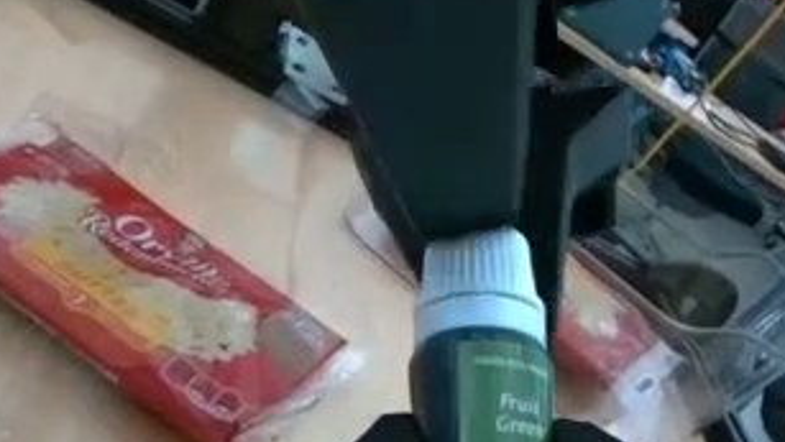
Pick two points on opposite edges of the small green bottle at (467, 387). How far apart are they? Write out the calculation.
Physical size ≈ 1.8 cm
Opposite edges: (410, 387), (553, 387)
Apparent size = 553 − 410 = 143 px
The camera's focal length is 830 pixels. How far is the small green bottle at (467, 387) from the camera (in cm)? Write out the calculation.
Distance = focal length × physical size / apparent size = 830 × 1.8 / 143 = 10.4 cm
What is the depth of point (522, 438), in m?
0.10
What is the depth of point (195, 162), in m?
0.44
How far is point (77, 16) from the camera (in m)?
0.49
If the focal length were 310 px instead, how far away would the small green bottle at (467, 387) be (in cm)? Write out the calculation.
Distance = focal length × physical size / apparent size = 310 × 1.8 / 143 = 3.9 cm
